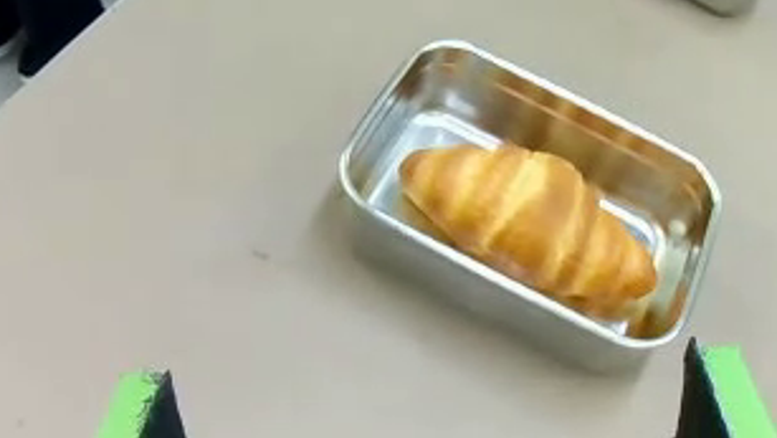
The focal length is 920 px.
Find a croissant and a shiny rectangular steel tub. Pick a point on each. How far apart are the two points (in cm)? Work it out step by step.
Croissant: pixel (509, 206), depth: about 45.7 cm
Shiny rectangular steel tub: pixel (454, 92), depth: about 50.5 cm
Offset across the image: about 6.3 cm
Depth offset = 50.5 - 45.7 = 4.8 cm
Distance = sqrt(offset across the image^2 + depth offset^2) = sqrt(6.3^2 + 4.8^2) = 7.9 cm
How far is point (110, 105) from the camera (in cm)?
49.3
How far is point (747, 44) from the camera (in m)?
0.637
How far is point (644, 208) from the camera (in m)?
0.496
